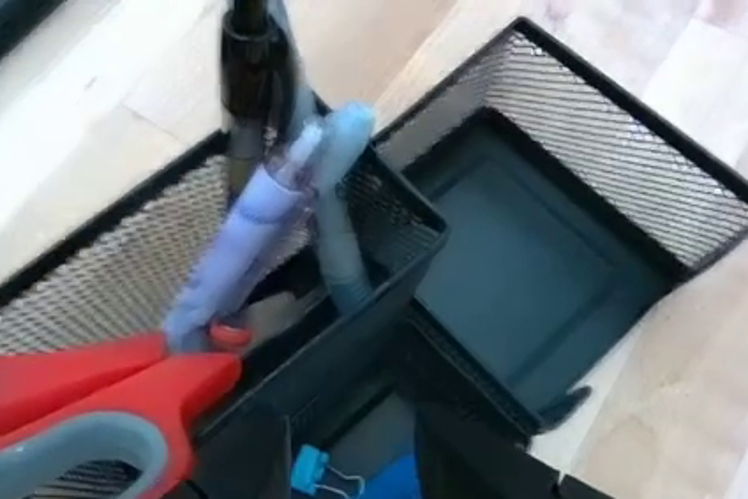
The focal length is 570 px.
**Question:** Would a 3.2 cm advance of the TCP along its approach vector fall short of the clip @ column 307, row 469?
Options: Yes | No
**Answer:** Yes

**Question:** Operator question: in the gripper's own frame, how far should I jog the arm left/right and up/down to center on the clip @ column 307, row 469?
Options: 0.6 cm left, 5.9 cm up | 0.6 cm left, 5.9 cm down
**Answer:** 0.6 cm left, 5.9 cm down

